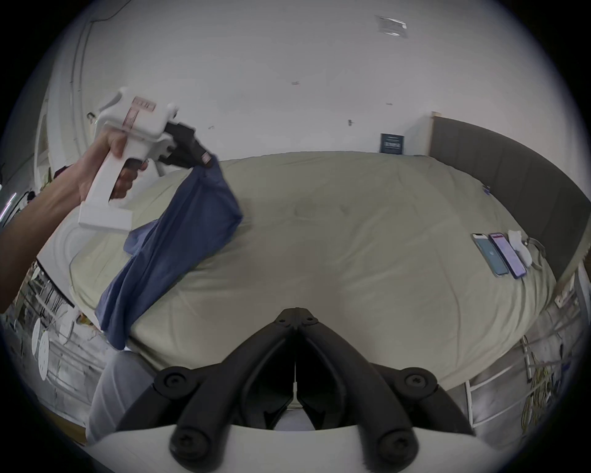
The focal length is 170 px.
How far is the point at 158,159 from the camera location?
22.1 cm

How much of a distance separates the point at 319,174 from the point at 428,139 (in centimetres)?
98.0

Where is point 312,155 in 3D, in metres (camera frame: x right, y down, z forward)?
(0.094, -0.449, 0.899)

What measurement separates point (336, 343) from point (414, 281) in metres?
0.27

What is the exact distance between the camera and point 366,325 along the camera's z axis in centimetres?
21.5

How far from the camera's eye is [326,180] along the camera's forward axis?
1.929 ft

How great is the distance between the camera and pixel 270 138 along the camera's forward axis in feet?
3.53

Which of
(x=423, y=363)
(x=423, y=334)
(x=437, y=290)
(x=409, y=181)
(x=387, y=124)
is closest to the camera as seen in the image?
(x=423, y=363)

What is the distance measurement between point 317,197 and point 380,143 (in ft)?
2.98

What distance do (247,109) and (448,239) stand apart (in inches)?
50.58

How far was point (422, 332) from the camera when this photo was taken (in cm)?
18.6

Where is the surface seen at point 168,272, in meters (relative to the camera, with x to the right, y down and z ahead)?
(-0.241, 0.067, 0.271)

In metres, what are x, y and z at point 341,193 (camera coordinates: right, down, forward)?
(0.138, -0.129, 0.500)

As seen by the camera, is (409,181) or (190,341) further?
(409,181)

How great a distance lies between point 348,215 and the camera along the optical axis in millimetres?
412

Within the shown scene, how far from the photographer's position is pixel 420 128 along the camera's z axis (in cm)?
86.5

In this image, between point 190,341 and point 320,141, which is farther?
point 320,141

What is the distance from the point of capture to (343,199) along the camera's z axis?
47.3 centimetres

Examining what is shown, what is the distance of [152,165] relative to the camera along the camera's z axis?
107.4cm

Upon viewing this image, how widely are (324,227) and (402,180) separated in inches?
16.57

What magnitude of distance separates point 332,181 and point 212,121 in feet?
3.53

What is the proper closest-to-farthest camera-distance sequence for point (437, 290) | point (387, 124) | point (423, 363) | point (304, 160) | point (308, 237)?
1. point (423, 363)
2. point (437, 290)
3. point (308, 237)
4. point (304, 160)
5. point (387, 124)

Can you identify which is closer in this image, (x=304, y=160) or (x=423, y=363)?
(x=423, y=363)
